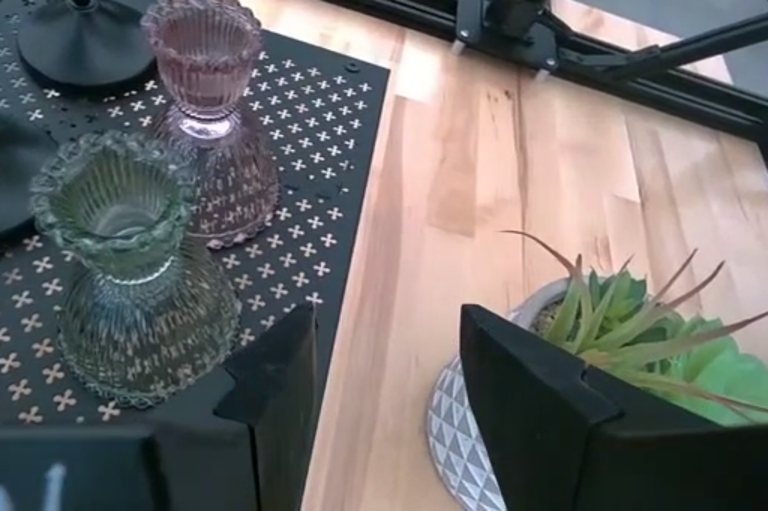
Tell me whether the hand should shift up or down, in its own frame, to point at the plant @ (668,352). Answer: down
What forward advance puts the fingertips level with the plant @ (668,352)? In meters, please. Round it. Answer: 0.08
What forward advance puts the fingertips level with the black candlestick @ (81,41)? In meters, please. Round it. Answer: 0.17
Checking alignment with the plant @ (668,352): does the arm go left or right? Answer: right
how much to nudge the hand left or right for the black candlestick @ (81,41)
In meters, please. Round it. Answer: left by 0.15
